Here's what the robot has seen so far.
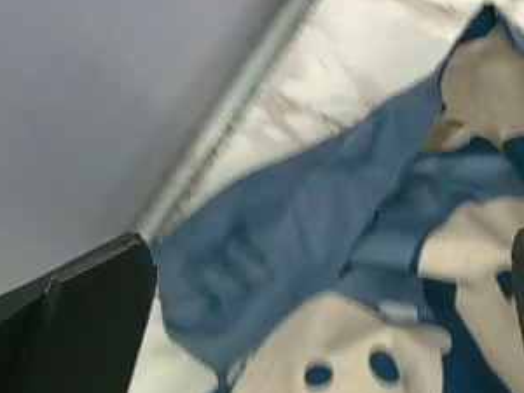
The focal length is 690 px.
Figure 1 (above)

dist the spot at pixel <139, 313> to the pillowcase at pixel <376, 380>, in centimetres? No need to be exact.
21
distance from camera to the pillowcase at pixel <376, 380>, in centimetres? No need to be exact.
32
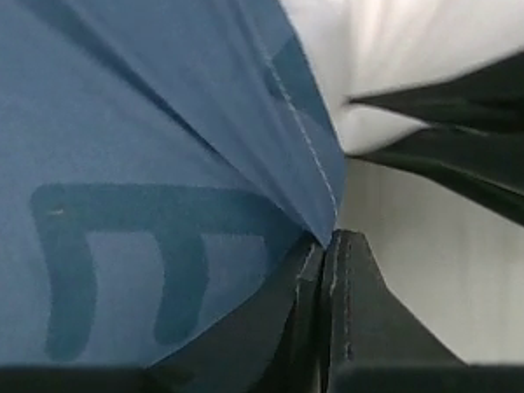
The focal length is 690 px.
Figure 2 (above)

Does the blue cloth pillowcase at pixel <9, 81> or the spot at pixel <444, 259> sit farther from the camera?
spot at pixel <444, 259>
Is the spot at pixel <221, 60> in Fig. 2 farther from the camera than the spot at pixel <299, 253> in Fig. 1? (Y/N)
N.
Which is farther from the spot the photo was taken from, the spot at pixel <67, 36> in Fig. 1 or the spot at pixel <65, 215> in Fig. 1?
spot at pixel <65, 215> in Fig. 1
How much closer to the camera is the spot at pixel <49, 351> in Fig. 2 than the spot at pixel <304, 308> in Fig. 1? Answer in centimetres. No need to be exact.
22
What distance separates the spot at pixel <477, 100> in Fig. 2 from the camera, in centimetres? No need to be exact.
16
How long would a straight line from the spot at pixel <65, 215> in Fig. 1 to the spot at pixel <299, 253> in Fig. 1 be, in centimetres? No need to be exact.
14
